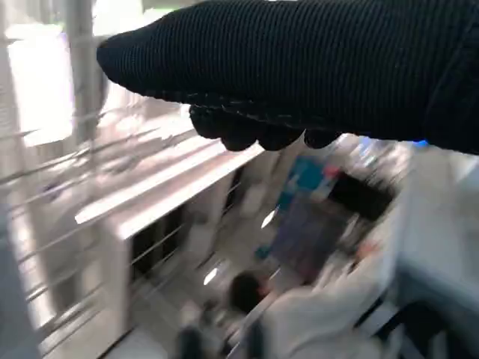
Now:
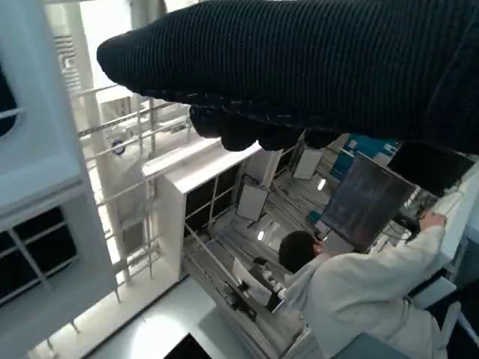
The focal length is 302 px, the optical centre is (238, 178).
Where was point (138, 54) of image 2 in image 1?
on the gripper
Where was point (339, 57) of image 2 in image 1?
on the gripper
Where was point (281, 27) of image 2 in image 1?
on the gripper
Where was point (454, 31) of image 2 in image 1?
on the gripper
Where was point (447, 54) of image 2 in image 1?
on the gripper
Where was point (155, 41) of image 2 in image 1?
on the gripper
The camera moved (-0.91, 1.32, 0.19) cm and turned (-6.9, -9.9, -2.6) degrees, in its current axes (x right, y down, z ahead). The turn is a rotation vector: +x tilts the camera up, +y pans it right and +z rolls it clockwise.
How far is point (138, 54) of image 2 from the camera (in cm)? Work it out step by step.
In image 1: it moves with the camera, so can't triangulate
Depth by eye ~ 8.1 cm
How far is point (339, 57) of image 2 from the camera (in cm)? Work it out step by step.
In image 1: it moves with the camera, so can't triangulate
Depth by eye ~ 5.8 cm
